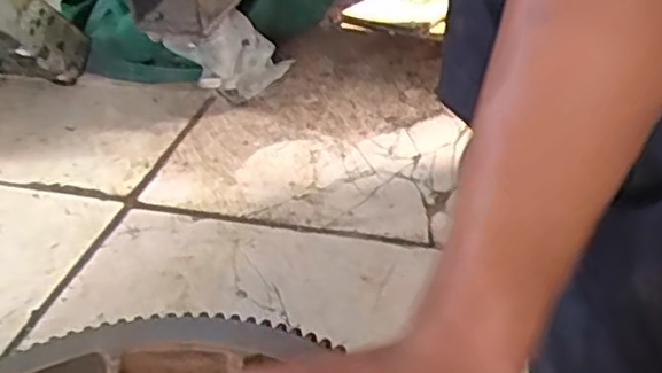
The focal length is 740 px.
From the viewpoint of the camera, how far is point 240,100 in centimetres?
69.4

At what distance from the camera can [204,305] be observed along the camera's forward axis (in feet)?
1.621

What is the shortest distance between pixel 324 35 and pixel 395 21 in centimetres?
8.6

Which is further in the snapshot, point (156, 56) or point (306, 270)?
point (156, 56)

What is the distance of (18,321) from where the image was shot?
487mm

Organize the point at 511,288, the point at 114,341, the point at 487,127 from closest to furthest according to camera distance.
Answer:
1. the point at 511,288
2. the point at 487,127
3. the point at 114,341

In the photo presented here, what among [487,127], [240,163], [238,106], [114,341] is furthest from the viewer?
[238,106]

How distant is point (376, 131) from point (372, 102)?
47mm

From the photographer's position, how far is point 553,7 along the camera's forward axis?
310 mm

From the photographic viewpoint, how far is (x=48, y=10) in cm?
66.0

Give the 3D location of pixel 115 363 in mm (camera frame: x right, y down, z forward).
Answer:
(-113, 92, 396)

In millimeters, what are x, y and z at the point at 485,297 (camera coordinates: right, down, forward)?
(59, 42, 283)

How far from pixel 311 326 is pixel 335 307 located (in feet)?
0.068

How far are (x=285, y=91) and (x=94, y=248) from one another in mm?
254

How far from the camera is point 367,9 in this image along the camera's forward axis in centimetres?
84.3

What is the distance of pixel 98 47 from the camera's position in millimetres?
717

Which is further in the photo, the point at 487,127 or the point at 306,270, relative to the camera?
the point at 306,270

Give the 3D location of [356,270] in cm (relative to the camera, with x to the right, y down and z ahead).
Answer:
(1.7, 5.7, 50.9)

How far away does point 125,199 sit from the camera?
58.8 centimetres

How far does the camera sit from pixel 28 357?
0.399 metres

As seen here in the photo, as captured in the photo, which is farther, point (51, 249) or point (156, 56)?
point (156, 56)

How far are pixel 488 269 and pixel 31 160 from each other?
465 millimetres

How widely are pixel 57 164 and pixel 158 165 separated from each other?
82 millimetres
